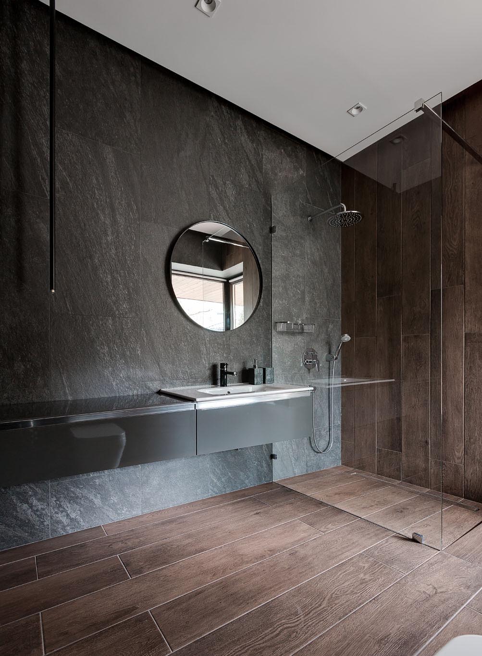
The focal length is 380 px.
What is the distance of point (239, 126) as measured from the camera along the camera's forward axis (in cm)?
295

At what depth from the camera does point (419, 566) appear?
1.82 metres

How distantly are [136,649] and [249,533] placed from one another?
915 mm

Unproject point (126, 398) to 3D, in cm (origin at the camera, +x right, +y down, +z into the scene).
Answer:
(-67, 41, 221)

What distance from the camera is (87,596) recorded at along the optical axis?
1.59m

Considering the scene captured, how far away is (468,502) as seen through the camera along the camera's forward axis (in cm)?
257

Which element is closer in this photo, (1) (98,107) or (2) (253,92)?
(1) (98,107)

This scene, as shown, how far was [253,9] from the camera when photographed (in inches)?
82.5

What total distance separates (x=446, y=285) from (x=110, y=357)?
2.43 meters

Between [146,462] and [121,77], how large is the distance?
7.58 ft

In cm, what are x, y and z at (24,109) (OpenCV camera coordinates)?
(-117, -117, 203)

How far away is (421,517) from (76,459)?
186 centimetres

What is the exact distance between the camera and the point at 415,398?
221cm

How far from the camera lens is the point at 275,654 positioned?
1295 millimetres

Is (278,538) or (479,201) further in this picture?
(479,201)

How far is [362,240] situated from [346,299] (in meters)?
0.40

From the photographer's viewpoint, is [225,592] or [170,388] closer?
[225,592]

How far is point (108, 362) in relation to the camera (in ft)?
7.44

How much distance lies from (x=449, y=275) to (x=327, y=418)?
1384mm

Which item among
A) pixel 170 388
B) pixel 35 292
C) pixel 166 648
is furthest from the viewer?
pixel 170 388

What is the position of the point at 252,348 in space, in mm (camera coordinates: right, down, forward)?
(86, 158, 2951)

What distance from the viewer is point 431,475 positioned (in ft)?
7.10

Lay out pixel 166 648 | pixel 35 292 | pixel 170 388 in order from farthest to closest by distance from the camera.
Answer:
pixel 170 388 > pixel 35 292 > pixel 166 648
